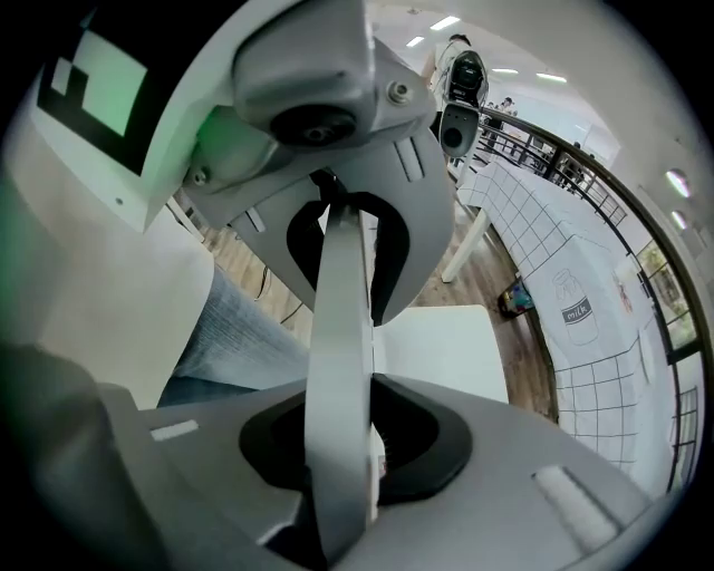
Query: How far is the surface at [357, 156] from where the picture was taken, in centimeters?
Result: 6.0 cm.
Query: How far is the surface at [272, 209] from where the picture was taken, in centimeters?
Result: 8.0 cm.
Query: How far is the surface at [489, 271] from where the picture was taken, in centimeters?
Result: 108.0 cm.
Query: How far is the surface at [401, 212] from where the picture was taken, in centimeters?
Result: 7.7 cm.
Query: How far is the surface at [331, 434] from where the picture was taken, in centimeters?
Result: 3.6 cm.
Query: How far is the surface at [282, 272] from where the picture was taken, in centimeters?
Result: 10.6 cm.
